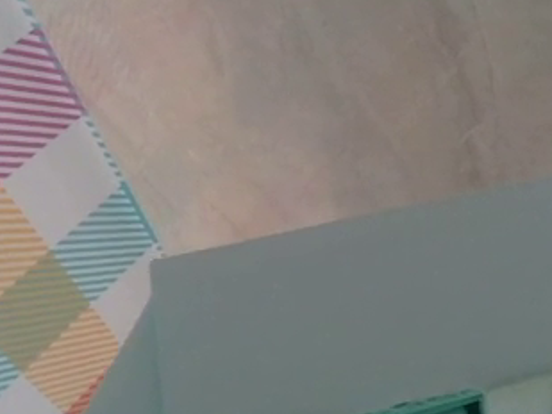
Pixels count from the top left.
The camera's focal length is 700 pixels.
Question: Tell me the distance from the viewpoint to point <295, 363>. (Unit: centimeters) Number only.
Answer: 8.7

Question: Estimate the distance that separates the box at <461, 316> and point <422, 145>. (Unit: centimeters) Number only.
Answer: 23.2

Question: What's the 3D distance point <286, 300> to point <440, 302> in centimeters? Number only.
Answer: 2.1

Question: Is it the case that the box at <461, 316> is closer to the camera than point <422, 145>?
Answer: Yes.

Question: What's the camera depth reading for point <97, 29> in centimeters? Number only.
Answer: 44.3

